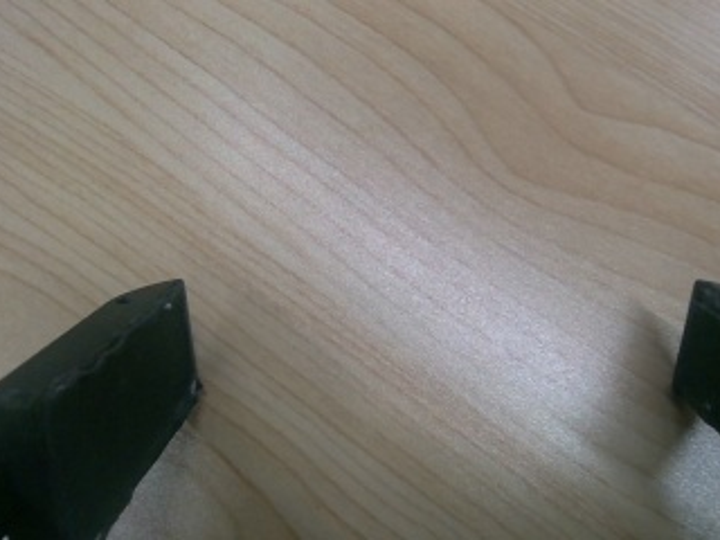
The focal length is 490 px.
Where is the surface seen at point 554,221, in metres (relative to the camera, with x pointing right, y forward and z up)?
(0.042, 0.104, 0.011)

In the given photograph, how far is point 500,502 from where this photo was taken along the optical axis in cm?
8.8

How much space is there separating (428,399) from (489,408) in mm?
12

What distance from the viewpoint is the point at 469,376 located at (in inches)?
3.76

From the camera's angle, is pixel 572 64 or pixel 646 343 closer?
pixel 646 343

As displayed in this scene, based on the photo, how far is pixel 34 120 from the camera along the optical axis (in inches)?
4.72

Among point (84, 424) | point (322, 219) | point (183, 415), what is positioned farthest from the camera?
point (322, 219)

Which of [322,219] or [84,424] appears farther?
[322,219]

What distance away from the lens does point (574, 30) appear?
119mm

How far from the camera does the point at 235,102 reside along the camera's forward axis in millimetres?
118

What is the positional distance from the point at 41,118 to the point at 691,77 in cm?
15.7

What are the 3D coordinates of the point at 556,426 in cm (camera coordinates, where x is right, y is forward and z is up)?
(3.8, 9.1, -3.0)

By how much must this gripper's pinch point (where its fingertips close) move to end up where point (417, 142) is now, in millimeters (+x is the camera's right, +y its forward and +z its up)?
(-3, 0, 36)

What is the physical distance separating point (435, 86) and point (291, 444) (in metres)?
0.086

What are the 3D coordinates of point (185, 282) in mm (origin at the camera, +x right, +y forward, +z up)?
(-36, 105, -3)

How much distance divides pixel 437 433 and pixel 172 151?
8.5cm

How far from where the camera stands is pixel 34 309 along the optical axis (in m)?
0.105

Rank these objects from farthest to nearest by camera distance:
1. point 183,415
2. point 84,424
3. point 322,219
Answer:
point 322,219 > point 183,415 > point 84,424

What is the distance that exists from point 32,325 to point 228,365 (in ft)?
0.138

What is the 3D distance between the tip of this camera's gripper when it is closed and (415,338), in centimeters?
1.6

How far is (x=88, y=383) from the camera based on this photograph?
6.1cm

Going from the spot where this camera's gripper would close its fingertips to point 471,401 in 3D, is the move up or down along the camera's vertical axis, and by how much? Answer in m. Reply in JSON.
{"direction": "down", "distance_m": 0.019}

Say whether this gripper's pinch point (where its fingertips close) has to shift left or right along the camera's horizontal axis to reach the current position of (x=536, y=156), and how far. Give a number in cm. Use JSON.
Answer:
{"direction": "right", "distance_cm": 2.4}

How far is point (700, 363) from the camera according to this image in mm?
75

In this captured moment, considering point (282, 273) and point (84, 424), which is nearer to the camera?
point (84, 424)

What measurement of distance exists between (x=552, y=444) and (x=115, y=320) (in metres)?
0.078

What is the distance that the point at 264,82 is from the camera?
0.119m
